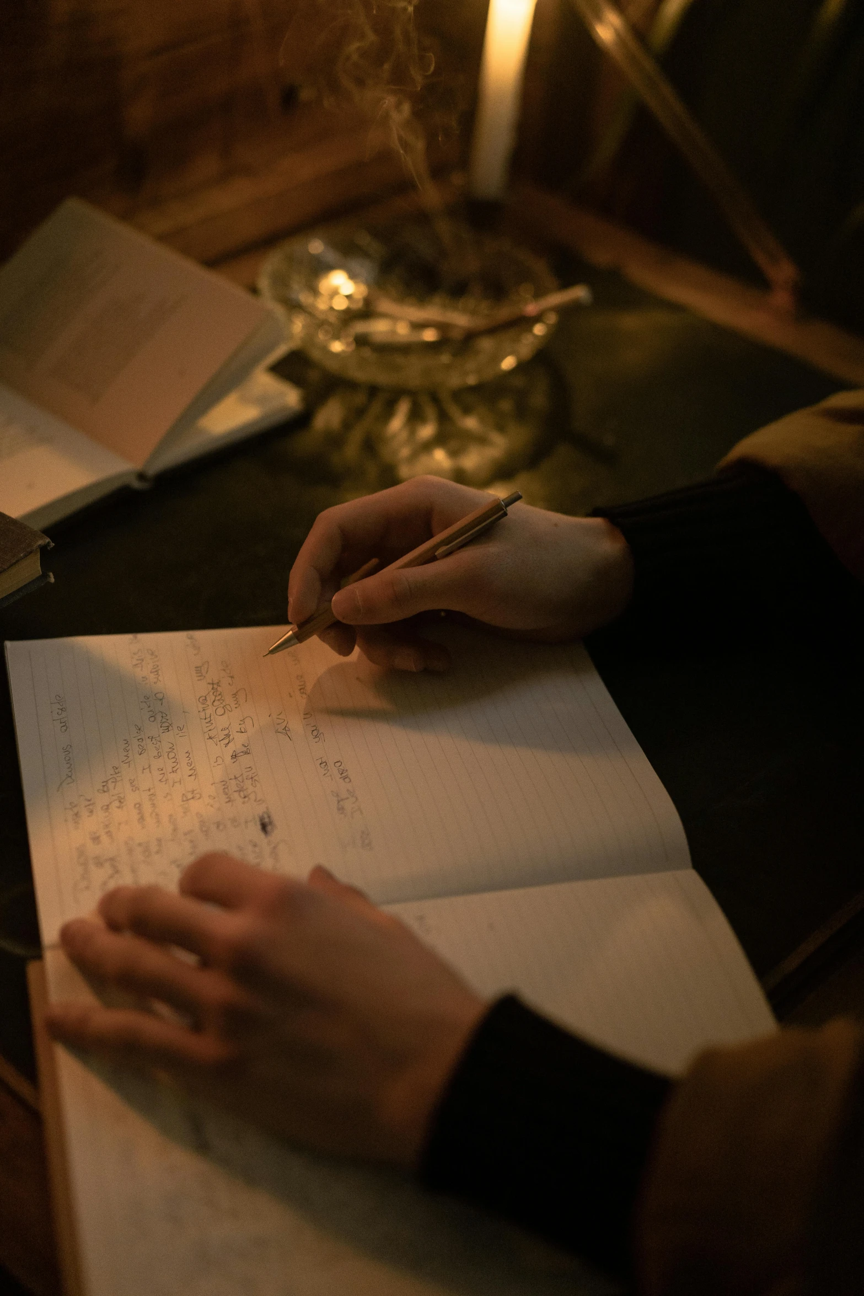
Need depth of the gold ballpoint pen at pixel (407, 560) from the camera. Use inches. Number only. 20.9
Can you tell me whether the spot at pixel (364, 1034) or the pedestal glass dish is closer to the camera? spot at pixel (364, 1034)
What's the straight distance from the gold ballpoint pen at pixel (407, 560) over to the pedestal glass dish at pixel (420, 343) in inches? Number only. 9.0
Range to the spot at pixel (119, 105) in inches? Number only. 29.2
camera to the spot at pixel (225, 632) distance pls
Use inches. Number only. 21.9
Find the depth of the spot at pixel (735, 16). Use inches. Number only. 33.3
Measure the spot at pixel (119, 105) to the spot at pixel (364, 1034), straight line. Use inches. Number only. 21.8
